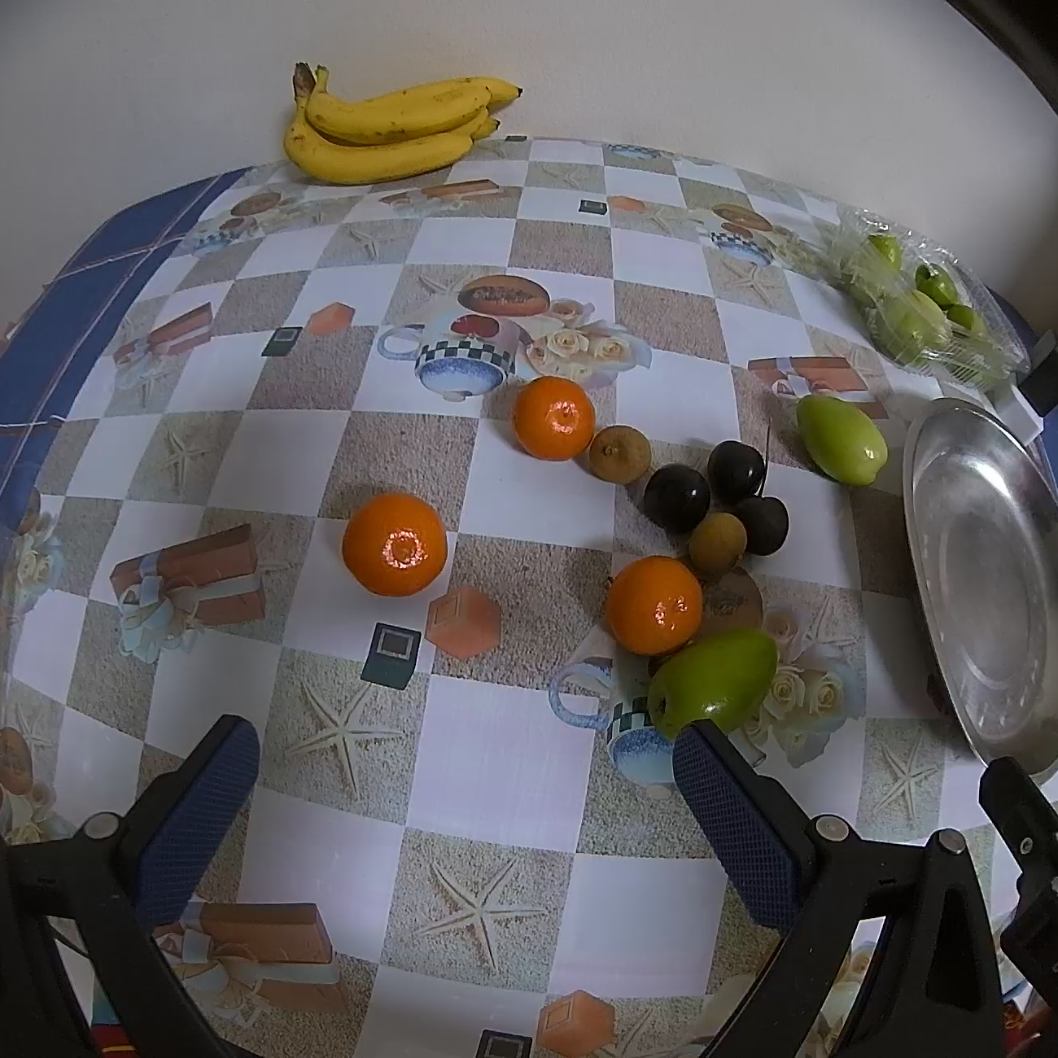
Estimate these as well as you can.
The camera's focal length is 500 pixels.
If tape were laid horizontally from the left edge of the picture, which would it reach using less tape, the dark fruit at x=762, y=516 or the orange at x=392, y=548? The orange
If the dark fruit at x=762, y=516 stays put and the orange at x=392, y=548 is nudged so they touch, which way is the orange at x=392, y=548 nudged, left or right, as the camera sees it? Right
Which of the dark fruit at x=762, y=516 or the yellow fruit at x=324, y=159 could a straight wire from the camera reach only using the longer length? The yellow fruit
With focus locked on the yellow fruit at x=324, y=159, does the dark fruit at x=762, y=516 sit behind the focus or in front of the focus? In front of the focus
